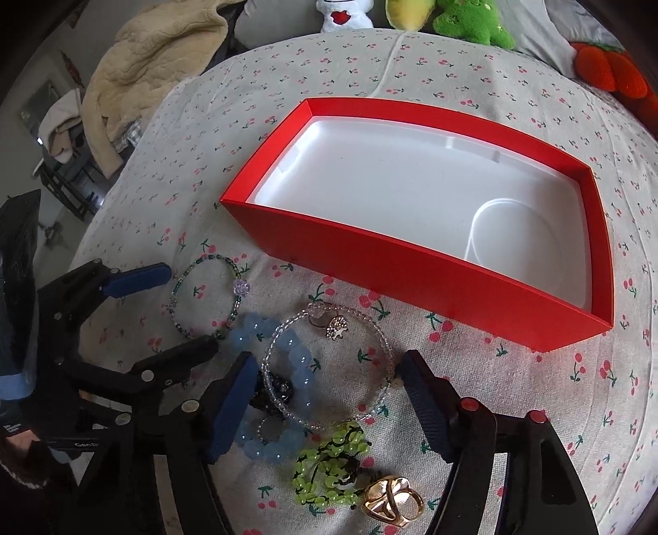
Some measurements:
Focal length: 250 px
How far back from the lens is the green bead ornament at 329,469?
[A] 334 millimetres [B] 632 millimetres [C] 93 millimetres [D] 176 millimetres
C

In terms of distance from the camera, does point 153,170 exceed point 256,370?
[A] Yes [B] No
A

The red box at 432,275 — depth?
[A] 86 millimetres [B] 50 millimetres
A

camera to point 440,481 distance pls
[A] 40 millimetres [B] 83 millimetres
B

Guess how far point 228,429 is from the lens.
[A] 74 millimetres [B] 162 millimetres [C] 34 millimetres [D] 16 millimetres
A

Please report the distance between the lens and point 333,79.
[A] 107 millimetres [B] 156 millimetres [C] 334 millimetres [D] 228 millimetres
D

From the camera's point of view, is point 454,165 or point 333,486 farther away?
[A] point 454,165 [B] point 333,486
A

